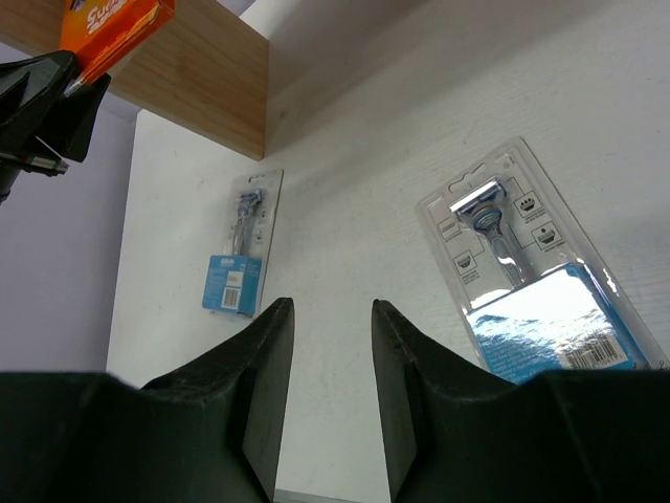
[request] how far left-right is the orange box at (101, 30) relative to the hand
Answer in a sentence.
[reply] The lateral shift required before the jaws line up with the orange box at (101, 30) is 16.1cm to the left.
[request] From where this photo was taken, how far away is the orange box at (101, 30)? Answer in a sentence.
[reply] The z-distance from the camera to the orange box at (101, 30) is 28.8cm.
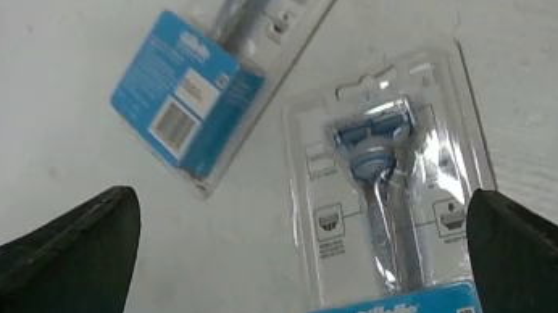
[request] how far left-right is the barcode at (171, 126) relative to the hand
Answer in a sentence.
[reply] The lateral shift required before the jaws line up with the barcode at (171, 126) is 7.3cm to the left.
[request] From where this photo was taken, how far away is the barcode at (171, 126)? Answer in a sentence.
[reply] The z-distance from the camera to the barcode at (171, 126) is 36.8cm.
